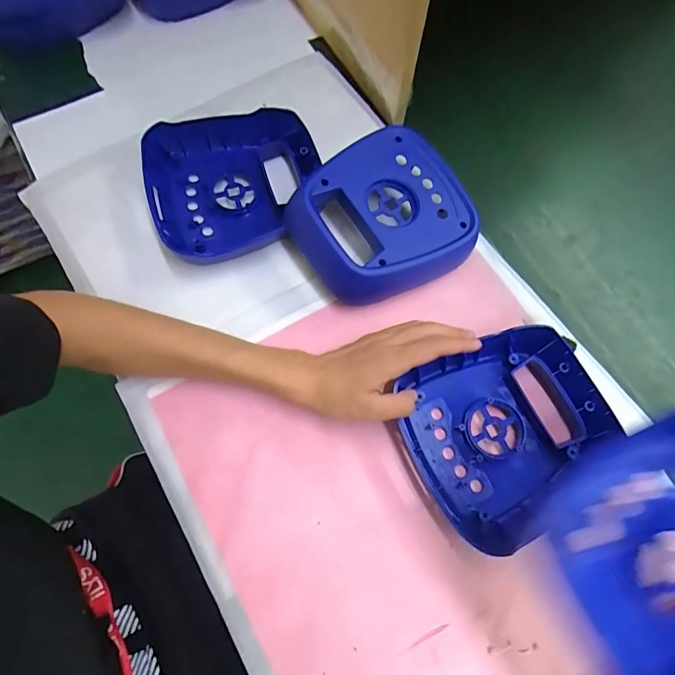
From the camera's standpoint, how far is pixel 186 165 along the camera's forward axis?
45.2cm

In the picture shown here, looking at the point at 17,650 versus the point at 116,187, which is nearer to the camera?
the point at 17,650

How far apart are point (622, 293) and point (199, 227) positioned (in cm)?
47.7

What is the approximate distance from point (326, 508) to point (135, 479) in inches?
11.83

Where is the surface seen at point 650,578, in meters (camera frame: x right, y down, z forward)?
(0.178, 0.137, 0.230)

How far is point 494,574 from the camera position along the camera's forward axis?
0.35 m

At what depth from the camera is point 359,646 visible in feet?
1.07

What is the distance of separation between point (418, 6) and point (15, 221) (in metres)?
1.06

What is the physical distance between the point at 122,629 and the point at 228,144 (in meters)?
0.53

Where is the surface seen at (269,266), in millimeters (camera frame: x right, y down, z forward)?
(-72, -76, 432)

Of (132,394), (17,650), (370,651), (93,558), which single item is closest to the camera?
(17,650)

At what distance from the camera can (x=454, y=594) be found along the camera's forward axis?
0.34m

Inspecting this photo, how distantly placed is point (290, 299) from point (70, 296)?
195 mm

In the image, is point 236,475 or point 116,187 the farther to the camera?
point 116,187

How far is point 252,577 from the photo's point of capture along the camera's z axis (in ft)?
1.12

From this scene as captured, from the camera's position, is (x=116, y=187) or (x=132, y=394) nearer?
(x=132, y=394)

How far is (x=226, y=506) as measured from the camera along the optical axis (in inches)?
14.14

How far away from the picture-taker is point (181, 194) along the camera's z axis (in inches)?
17.80

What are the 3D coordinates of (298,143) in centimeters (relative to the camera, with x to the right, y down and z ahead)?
(-4.5, -22.4, 46.9)

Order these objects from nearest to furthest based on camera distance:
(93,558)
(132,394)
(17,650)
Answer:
(17,650), (132,394), (93,558)

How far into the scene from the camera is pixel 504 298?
0.43m

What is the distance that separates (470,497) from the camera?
0.36 metres

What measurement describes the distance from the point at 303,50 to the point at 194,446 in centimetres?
59.2
